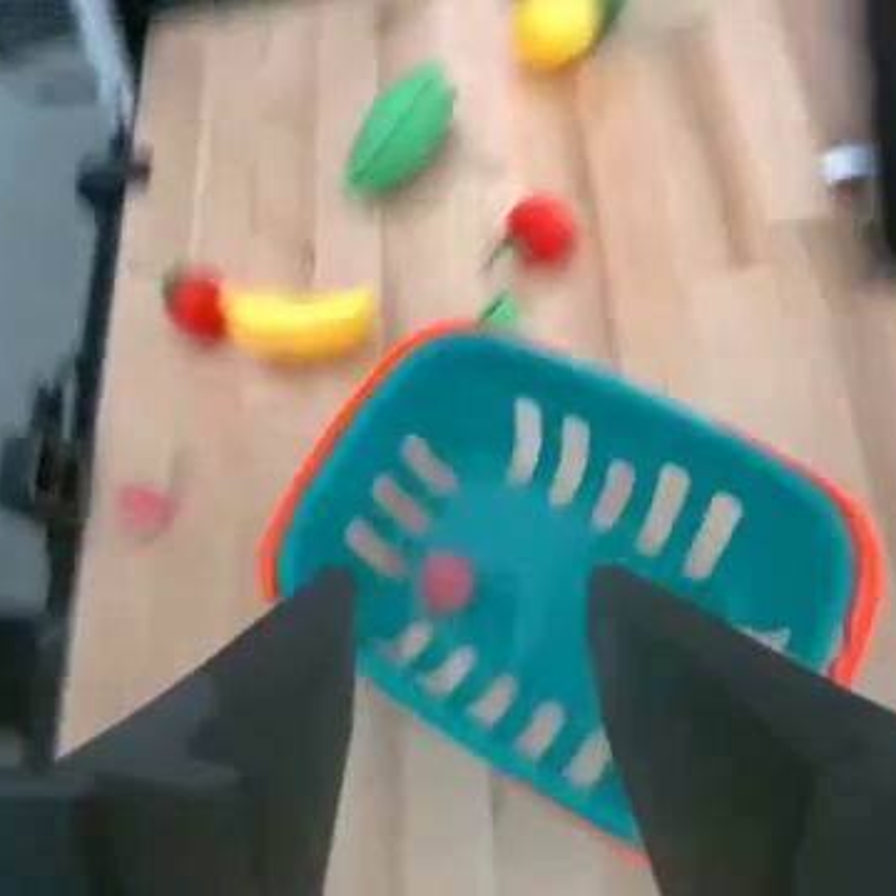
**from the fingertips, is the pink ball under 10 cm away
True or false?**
false

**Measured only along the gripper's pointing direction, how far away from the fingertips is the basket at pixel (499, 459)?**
Around 31 cm to go.

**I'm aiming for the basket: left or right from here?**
From what I can see, right.

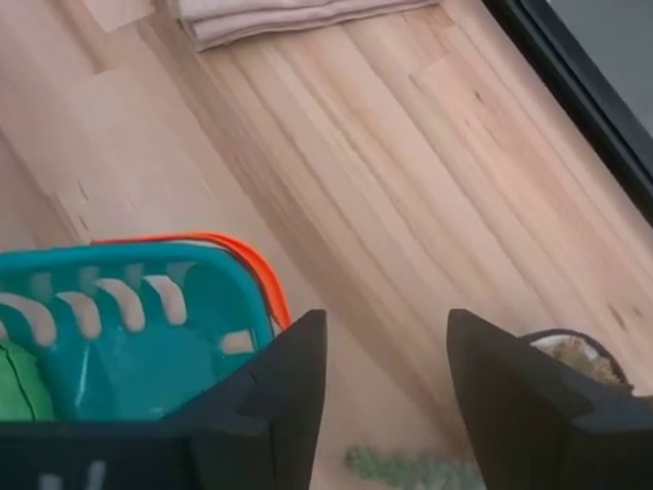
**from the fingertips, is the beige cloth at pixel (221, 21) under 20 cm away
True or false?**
false

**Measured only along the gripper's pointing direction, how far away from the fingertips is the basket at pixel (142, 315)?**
Around 15 cm to go.

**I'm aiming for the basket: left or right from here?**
From what I can see, left.

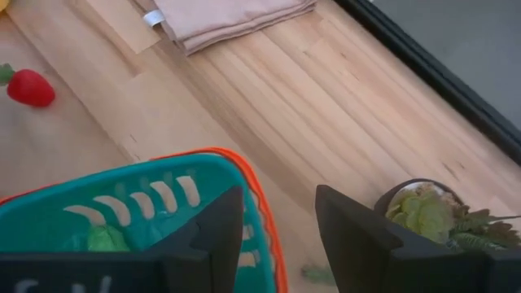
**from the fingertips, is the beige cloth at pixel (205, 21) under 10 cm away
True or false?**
false

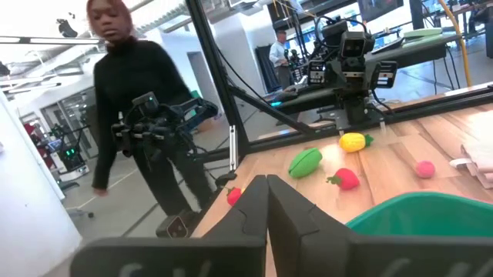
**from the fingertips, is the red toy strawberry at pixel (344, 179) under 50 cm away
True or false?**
true

